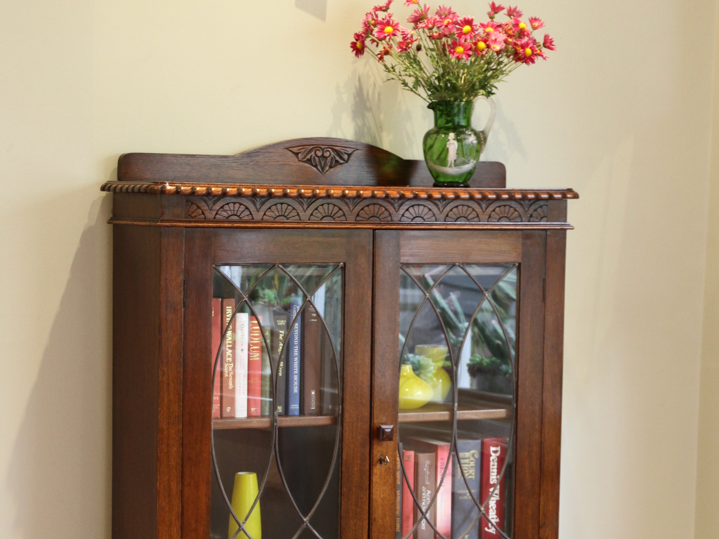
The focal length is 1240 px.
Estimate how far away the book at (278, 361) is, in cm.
252.0
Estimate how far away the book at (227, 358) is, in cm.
248.6
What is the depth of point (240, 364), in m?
2.49
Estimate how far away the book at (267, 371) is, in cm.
252.1
